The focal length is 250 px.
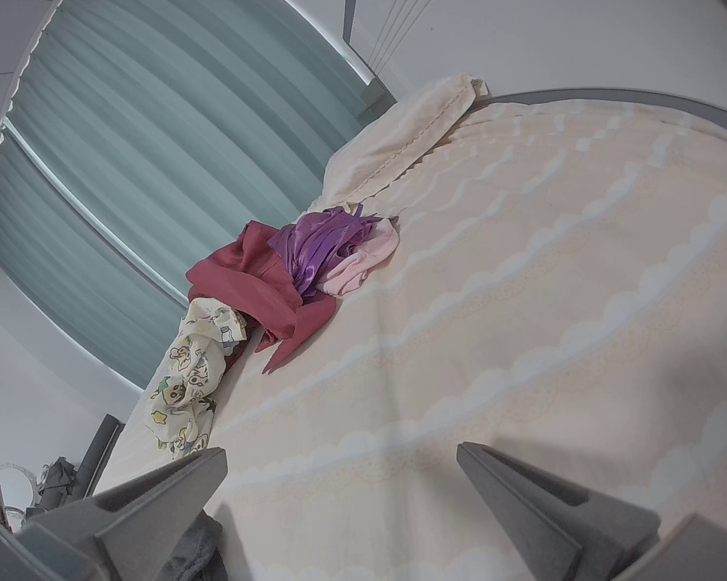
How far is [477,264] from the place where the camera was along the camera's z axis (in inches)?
7.49

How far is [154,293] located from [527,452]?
7.138ft

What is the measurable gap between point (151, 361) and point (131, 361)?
0.257 metres

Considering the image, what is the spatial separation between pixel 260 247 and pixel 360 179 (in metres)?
0.259

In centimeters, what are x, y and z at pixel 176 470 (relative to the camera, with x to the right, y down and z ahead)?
(-5.8, 5.5, 5.4)

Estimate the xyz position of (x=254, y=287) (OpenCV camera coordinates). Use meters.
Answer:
(-0.122, -0.005, 0.270)

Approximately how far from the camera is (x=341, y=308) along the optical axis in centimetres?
27.2

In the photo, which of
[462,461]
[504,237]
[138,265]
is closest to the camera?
[462,461]

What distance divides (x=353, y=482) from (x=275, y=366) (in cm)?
18.8

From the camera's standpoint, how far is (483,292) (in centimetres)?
16.8

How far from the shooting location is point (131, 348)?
1746mm

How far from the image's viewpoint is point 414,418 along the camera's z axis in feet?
0.434

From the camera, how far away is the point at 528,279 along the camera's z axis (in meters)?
0.151

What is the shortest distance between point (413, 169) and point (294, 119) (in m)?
1.068

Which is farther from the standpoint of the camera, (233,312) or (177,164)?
(177,164)

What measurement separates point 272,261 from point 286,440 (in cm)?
26.7

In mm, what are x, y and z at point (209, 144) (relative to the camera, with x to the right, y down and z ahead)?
(-816, -836, 1157)

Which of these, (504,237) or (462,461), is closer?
(462,461)

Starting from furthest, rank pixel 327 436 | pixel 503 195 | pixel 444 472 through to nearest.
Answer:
pixel 503 195
pixel 327 436
pixel 444 472

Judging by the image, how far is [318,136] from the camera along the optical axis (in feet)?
4.112

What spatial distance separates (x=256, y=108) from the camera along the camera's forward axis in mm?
1122

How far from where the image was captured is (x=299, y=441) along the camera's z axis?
0.554 feet

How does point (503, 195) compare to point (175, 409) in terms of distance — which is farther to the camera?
point (175, 409)
